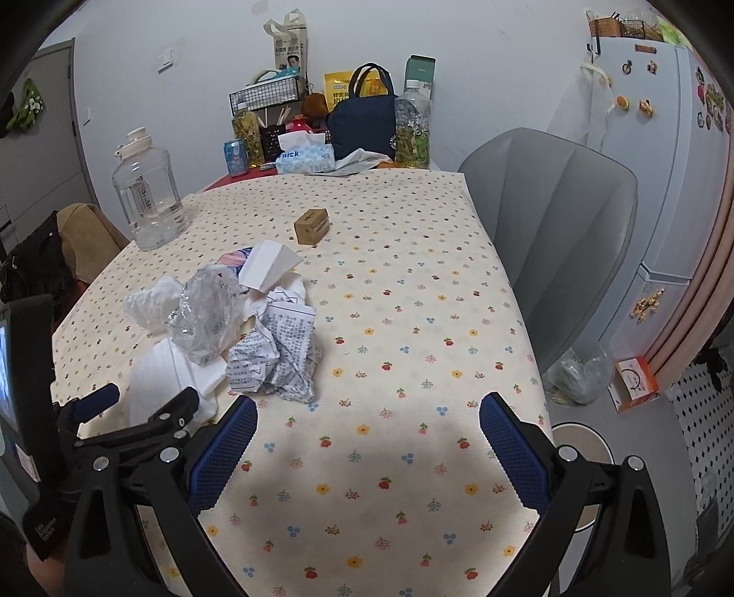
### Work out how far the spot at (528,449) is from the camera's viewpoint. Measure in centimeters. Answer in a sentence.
In this image, the depth of the spot at (528,449) is roughly 6.9 centimeters.

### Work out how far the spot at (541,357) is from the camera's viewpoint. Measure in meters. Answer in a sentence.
The spot at (541,357) appears at a camera distance of 0.510 meters.

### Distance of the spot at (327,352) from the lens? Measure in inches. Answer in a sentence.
Seen from the camera, the spot at (327,352) lies at a depth of 8.8 inches.

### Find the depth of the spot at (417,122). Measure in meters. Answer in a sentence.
The distance from the camera to the spot at (417,122) is 0.530 meters.

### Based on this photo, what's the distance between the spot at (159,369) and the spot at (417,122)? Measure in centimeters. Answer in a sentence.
Going straight from the spot at (159,369) to the spot at (417,122) covers 66.3 centimeters.

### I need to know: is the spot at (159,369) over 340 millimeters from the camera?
Nope.

